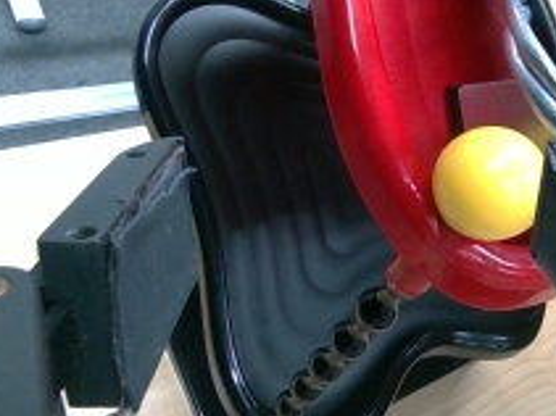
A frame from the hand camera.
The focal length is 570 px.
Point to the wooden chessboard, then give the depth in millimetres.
The camera can't see the wooden chessboard from here.

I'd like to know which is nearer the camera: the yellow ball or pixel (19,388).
pixel (19,388)

